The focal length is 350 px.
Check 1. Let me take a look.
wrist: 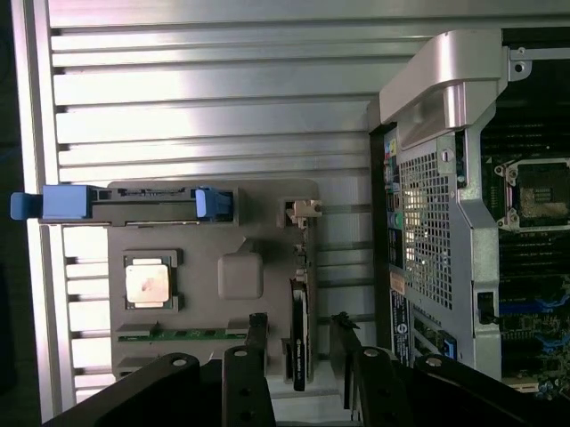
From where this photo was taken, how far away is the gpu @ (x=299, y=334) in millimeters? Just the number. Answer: 297
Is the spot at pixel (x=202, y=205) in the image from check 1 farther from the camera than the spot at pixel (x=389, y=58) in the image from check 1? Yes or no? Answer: no
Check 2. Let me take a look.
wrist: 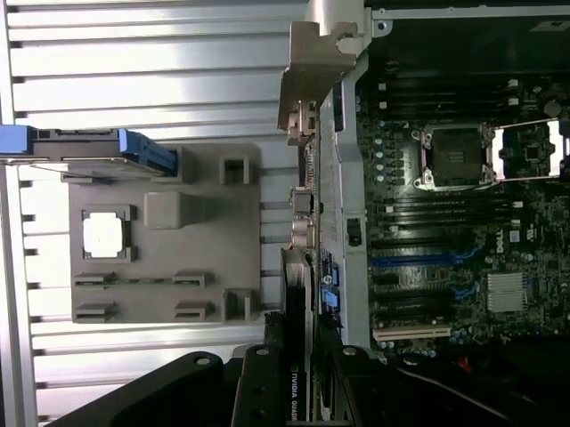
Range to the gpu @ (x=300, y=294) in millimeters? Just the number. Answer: 140
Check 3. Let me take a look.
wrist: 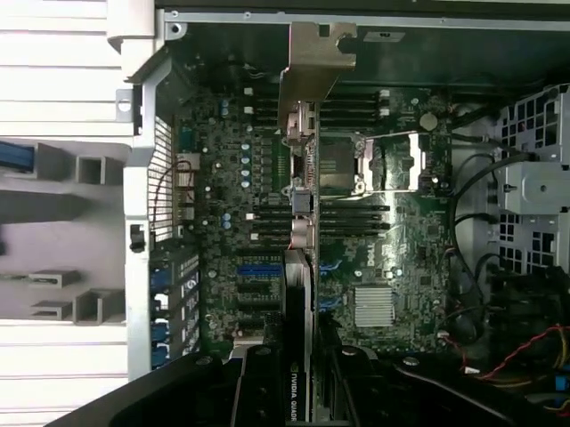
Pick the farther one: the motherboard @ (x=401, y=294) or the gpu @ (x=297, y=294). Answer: motherboard
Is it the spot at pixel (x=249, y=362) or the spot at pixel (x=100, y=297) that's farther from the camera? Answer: spot at pixel (x=100, y=297)
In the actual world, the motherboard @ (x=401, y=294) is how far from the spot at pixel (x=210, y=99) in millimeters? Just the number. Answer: 309
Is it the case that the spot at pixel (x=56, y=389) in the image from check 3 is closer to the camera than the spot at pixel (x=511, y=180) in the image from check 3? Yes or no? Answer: no
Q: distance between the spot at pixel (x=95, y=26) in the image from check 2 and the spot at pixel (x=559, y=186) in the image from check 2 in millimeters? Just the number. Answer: 573
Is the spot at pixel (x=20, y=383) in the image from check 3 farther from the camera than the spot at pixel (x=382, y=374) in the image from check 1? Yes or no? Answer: yes
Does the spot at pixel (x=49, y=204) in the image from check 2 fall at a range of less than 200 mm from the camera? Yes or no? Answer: no
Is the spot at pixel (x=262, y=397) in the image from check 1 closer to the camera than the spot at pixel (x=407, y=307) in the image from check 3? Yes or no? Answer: yes
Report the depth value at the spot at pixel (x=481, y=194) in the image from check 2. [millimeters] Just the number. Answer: 402
